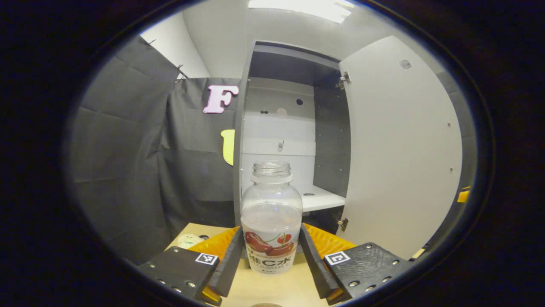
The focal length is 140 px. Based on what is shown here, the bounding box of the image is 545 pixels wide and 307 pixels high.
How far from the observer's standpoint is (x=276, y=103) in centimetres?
62.5

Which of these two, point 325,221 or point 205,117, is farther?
point 205,117

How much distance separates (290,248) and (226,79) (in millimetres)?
1466

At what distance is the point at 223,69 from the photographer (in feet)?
7.46

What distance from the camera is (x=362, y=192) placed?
0.32 meters

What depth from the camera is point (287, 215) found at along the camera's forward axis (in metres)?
0.11

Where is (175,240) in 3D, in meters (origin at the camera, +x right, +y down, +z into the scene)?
(-0.490, 0.497, 0.426)

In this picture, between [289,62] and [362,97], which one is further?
[289,62]

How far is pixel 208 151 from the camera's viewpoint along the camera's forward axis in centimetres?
88.2

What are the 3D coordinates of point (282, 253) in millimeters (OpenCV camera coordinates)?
(11, 114, 104)

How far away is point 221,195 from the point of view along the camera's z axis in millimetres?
815

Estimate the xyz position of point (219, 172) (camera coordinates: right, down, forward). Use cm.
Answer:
(-33.4, 12.9, 84.0)

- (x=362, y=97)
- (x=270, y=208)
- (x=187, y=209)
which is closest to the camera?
(x=270, y=208)

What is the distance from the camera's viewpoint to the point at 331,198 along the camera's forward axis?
0.42 metres

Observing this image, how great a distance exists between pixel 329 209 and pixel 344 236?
149 millimetres

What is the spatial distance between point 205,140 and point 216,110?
0.33m

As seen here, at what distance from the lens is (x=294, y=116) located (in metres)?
0.65

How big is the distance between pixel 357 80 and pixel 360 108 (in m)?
0.12

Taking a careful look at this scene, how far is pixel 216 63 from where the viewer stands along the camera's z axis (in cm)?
202.0

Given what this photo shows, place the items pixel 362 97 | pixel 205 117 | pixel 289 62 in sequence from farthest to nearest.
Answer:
1. pixel 205 117
2. pixel 289 62
3. pixel 362 97

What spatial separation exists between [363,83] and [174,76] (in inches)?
56.77

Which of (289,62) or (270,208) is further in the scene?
(289,62)

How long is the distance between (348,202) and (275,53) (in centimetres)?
64.5
